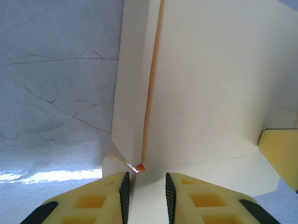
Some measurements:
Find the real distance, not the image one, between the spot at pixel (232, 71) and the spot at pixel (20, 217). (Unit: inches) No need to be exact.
approximately 6 in
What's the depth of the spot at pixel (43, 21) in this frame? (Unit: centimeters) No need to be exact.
approximately 9 cm
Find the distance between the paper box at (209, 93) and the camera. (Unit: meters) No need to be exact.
approximately 0.10 m
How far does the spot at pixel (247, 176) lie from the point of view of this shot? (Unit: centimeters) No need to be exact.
approximately 14 cm
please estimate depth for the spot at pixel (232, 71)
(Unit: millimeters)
approximately 109 mm
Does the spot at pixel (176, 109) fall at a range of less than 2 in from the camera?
no
